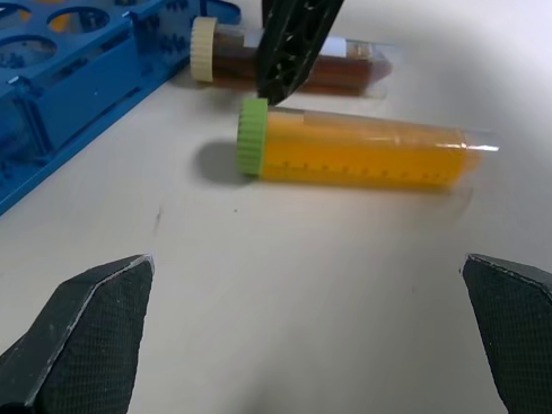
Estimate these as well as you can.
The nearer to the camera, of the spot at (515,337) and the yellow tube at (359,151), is the spot at (515,337).
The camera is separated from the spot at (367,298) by 0.167 meters.
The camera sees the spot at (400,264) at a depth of 0.181 meters.
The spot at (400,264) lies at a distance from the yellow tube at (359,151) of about 0.053 meters.
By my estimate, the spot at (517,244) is 0.194 meters from the camera.
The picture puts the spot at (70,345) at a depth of 0.062 meters.
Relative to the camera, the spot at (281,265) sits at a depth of 0.176 meters.
